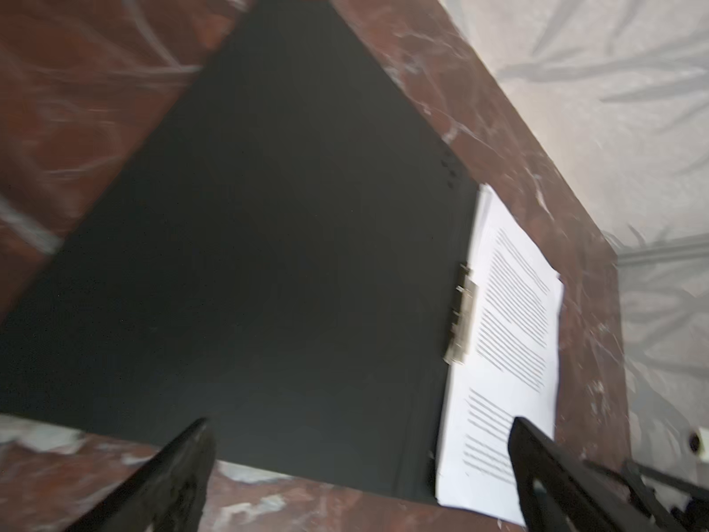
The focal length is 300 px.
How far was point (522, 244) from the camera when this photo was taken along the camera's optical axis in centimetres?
40.0

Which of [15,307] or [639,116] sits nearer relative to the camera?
[15,307]

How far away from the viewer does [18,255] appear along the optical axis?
12.4cm

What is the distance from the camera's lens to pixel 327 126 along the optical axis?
228 millimetres

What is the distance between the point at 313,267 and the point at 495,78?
44.9 cm

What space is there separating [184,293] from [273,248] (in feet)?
0.18

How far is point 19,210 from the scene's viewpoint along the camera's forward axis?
126 mm

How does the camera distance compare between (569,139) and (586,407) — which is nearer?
(586,407)

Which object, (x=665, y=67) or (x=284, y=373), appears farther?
(x=665, y=67)

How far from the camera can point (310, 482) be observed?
0.18 m

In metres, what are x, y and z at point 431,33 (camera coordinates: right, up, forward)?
(0.090, 0.251, 0.341)

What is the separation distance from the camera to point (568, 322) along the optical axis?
473 millimetres

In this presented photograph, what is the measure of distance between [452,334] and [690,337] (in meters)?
0.71

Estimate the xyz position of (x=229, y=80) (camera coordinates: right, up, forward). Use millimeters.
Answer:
(-77, 108, 186)

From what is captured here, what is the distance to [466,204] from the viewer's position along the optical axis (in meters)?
0.33

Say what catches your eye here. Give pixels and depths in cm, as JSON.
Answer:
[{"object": "folder", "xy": [259, 257], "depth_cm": 18.2}, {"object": "files", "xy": [508, 350], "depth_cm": 34.4}]

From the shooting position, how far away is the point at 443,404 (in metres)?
0.26

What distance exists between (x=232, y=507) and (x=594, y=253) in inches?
29.43
